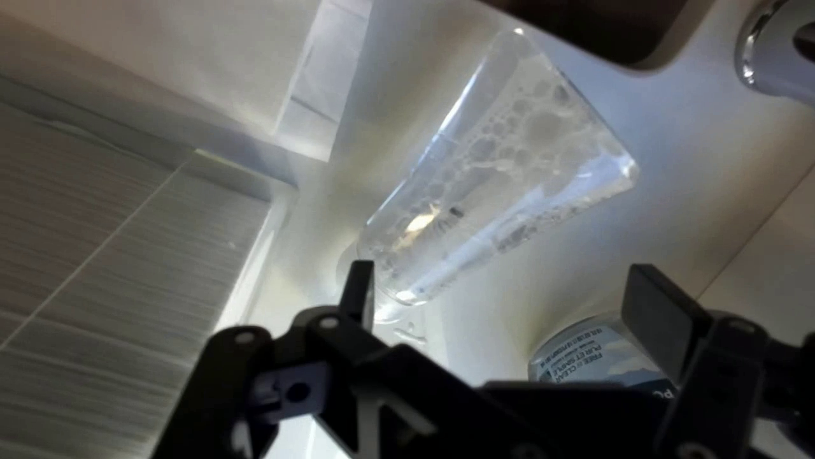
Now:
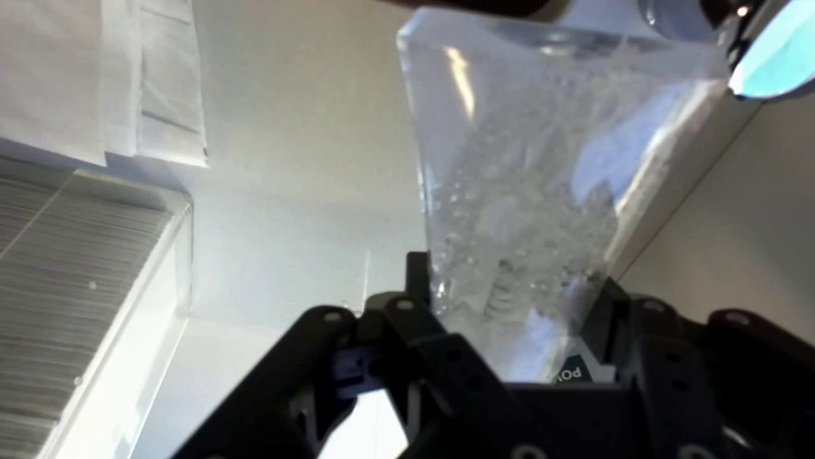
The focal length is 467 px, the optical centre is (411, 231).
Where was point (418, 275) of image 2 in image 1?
on the gripper
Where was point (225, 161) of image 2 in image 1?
[345, 157]
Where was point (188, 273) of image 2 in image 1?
[265, 275]
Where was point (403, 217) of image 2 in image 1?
hidden
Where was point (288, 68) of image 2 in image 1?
[433, 74]
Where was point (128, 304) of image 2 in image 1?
[254, 273]
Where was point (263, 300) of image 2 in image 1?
hidden
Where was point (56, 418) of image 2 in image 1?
hidden
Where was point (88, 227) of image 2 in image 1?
[209, 200]
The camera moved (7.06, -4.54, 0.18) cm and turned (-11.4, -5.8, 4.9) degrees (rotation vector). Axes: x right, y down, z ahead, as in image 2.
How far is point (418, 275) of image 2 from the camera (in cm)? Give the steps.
Match in image 1: it moves with the camera, so can't triangulate
Estimated depth ≈ 14.5 cm
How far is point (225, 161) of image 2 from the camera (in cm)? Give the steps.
Match in image 1: (345, 157)
Lens distortion: small
Without the rotation = (345, 157) rotated by (11.4, 5.8, -4.9) degrees = (380, 63)
Parallax in x = 380 - 225 = 155 px
Pixels from centre = 380 - 411 = -31 px
Depth = (focal length * move right - pixels from centre * move ahead) / parallax = (467 * 7.06 - (-31) * 0.18) / 155 = (3297.02 - (-5.58)) / 155 = 3302.6 / 155 = 21.3 cm
